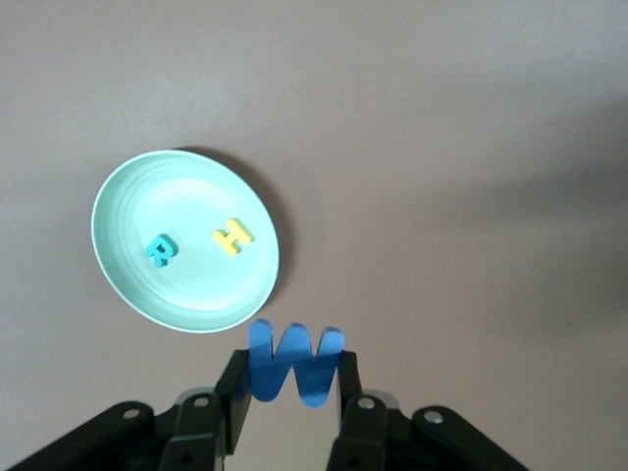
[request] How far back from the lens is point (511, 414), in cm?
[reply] Estimated at 44.4 centimeters.
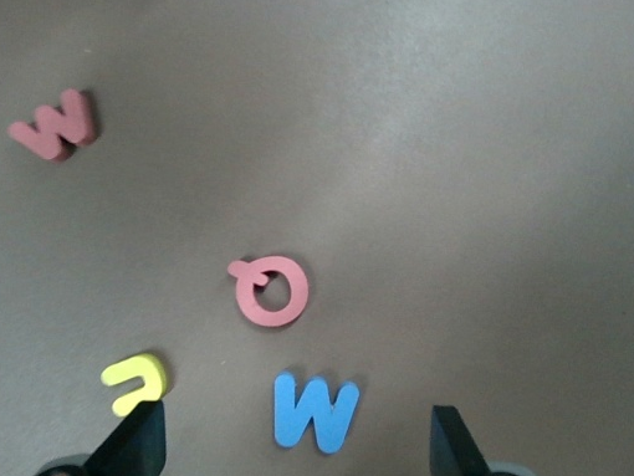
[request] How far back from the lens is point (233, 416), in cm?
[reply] Estimated at 21.8 centimeters.
